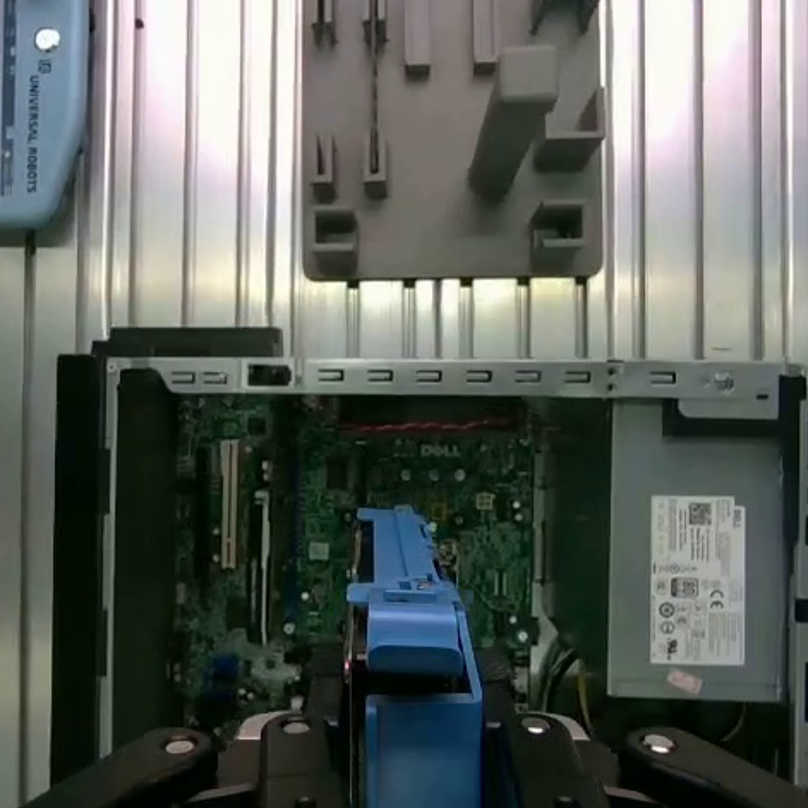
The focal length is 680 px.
the power supply breadth = 3 inches
the power supply depth from viewpoint = 12 inches
the power supply size along longest axis = 5 inches
